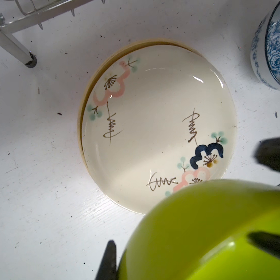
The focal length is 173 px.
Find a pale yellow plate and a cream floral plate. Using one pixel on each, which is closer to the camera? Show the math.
Pale yellow plate: pixel (82, 111), depth ≈ 20.1 cm
Cream floral plate: pixel (157, 119), depth ≈ 22.9 cm
Compare the depths: 20.1 < 22.9
Answer: pale yellow plate
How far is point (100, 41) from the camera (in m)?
0.23
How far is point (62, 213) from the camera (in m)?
0.25
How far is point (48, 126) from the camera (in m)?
0.23
